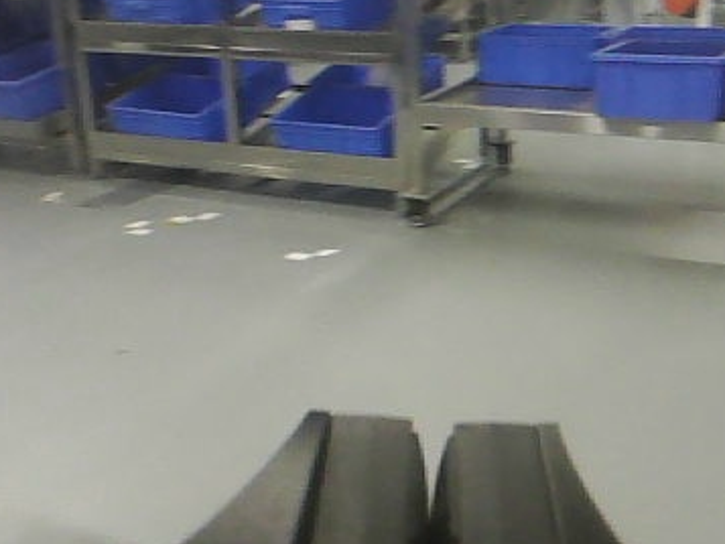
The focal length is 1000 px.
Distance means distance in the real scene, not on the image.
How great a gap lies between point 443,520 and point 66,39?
137.21 inches

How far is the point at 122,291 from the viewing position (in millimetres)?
2711

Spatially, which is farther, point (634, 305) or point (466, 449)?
point (634, 305)

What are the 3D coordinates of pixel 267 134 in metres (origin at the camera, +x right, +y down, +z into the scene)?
(-0.310, -0.447, 3.263)

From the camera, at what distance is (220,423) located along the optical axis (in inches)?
80.60

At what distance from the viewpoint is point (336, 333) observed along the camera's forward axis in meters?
2.371

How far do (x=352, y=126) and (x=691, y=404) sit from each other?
1.434m

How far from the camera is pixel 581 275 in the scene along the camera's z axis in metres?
2.579

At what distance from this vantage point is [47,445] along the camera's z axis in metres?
2.036

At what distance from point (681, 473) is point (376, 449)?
5.941 ft

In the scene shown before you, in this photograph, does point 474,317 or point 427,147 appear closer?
point 474,317

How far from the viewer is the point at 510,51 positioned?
9.211ft

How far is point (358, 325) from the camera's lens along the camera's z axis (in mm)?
2409

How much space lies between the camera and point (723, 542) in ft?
5.312

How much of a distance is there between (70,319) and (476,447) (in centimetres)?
258.5

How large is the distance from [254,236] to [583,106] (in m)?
1.031

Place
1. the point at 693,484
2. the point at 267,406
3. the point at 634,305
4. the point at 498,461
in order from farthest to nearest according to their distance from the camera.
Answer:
the point at 634,305, the point at 267,406, the point at 693,484, the point at 498,461

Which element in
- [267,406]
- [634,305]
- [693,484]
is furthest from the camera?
[634,305]

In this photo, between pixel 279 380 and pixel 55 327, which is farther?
pixel 55 327

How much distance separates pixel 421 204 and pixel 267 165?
0.582 meters

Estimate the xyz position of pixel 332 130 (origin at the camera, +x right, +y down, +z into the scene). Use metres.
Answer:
(-0.093, -0.434, 3.071)

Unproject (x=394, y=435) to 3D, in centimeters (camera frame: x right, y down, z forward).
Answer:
(0.4, 1.9, 11.8)

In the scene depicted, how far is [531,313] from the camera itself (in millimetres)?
2408
